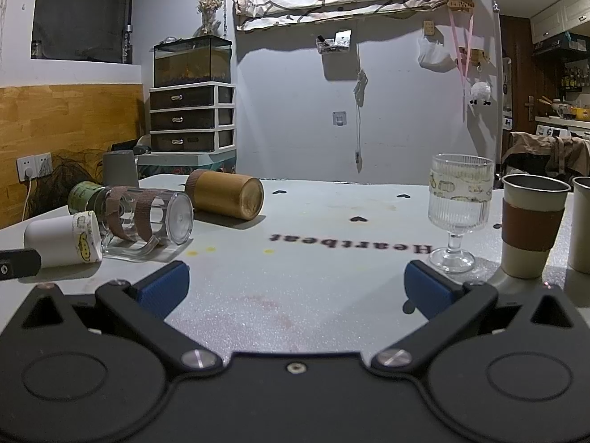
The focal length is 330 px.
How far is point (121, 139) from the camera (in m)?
1.453
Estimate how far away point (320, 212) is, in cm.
56.3
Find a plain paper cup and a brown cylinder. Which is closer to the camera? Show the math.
Plain paper cup: at (64, 240), depth ≈ 31.6 cm
Brown cylinder: at (226, 194), depth ≈ 50.7 cm
Compare the depths: 31.6 < 50.7
Closer to the camera: plain paper cup
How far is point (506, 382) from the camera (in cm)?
4.3
